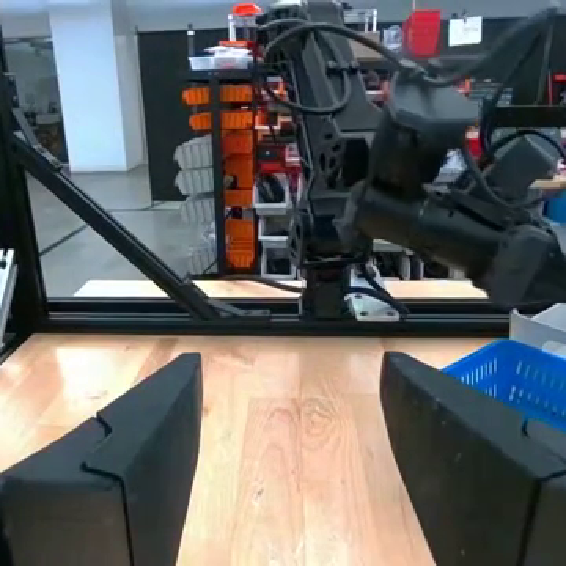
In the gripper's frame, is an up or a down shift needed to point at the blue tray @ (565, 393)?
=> down
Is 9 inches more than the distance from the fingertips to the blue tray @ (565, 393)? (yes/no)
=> no
